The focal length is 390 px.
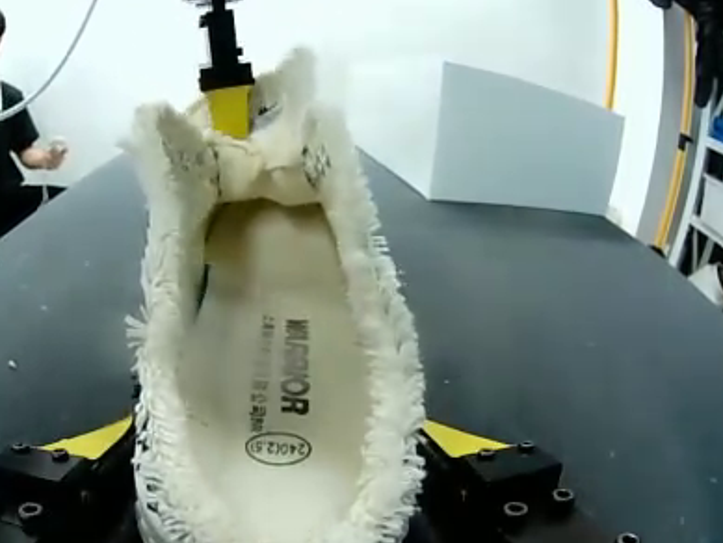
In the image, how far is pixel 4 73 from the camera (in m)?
0.976

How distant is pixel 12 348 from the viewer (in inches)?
5.01

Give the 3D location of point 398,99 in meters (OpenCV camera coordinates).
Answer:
(0.053, -0.208, 0.447)

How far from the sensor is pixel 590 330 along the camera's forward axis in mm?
208

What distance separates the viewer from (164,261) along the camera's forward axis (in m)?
0.096

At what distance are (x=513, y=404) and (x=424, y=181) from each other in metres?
0.291

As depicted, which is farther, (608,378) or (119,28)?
(119,28)

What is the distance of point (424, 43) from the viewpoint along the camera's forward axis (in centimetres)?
127.5

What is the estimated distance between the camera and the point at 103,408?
0.115m

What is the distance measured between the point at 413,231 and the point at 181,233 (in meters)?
0.224

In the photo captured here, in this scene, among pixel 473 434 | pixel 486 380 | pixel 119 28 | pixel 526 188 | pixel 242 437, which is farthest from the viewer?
pixel 119 28

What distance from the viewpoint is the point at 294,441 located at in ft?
0.316

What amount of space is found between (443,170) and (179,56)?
4.330 ft

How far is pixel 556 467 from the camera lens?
0.233ft

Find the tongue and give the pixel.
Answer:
(233,160)

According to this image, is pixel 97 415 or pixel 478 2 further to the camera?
pixel 478 2

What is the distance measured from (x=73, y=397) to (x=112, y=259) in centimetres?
12.5

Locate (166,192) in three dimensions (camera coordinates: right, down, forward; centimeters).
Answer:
(-5.6, -2.4, 10.3)
